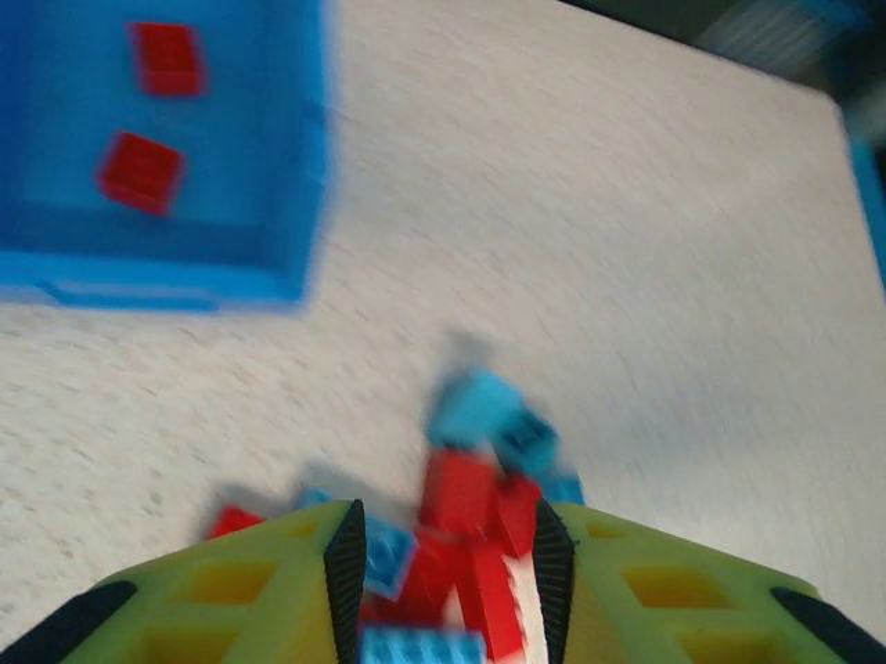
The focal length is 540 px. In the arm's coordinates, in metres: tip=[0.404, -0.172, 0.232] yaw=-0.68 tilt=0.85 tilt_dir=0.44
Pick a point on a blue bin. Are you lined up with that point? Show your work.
Blue bin: at (231, 248)
Spot straight below the gripper: (267, 493)
Error right in the image ≈ -0.033 m
Error up in the image ≈ 0.135 m
Image right, in the arm's axes = (cos(yaw), sin(yaw)) = (cos(-0.68), sin(-0.68)) = (0.778, -0.629)
Image up, in the arm's axes = (-sin(yaw), cos(yaw)) = (0.629, 0.778)
Move = error right · image right + error up · image up = -0.033 · (0.778, -0.629) + 0.135 · (0.629, 0.778) = (0.059, 0.126) m
Goal = tip + move = (0.404, -0.172) + (0.059, 0.126) = (0.463, -0.046) m
Distance to move = √(0.059² + 0.126²) = 0.139 m
Lined up (within 0.02 m)? 0.139 ≥ 0.02, so no
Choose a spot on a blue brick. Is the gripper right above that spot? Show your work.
Blue brick: at (475, 407)
Spot straight below the gripper: (267, 493)
Error right in the image ≈ 0.105 m
Error up in the image ≈ 0.049 m
Image right, in the arm's axes = (cos(yaw), sin(yaw)) = (cos(-0.68), sin(-0.68)) = (0.778, -0.629)
Image up, in the arm's axes = (-sin(yaw), cos(yaw)) = (0.629, 0.778)
Move = error right · image right + error up · image up = 0.105 · (0.778, -0.629) + 0.049 · (0.629, 0.778) = (0.113, -0.028) m
Goal = tip + move = (0.404, -0.172) + (0.113, -0.028) = (0.517, -0.200) m
Distance to move = √(0.113² + (-0.028)²) = 0.116 m
Lined up (within 0.02 m)? 0.116 ≥ 0.02, so no
